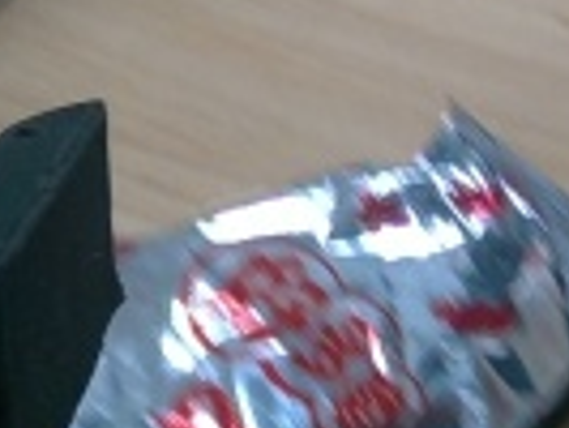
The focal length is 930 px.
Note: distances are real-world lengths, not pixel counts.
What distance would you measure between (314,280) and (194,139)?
0.07 meters

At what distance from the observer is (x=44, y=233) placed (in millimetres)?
81

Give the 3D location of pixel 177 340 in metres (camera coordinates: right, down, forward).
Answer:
(-0.024, 0.028, 0.219)

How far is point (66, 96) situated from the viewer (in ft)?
0.98

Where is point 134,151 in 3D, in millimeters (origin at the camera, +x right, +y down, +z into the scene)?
(-45, -19, 278)

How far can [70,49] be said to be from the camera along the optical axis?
31.3 centimetres

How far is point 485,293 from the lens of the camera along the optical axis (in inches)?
8.53

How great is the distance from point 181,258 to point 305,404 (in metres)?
0.05

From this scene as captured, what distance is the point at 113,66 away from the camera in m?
0.30

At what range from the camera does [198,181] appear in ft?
0.88

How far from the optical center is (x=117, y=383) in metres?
0.21

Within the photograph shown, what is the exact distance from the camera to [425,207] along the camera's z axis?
23.7 cm

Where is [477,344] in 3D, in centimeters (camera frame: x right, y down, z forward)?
(4.2, 2.8, 20.8)

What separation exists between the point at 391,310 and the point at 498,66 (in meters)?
0.10

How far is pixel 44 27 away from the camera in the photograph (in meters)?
0.32
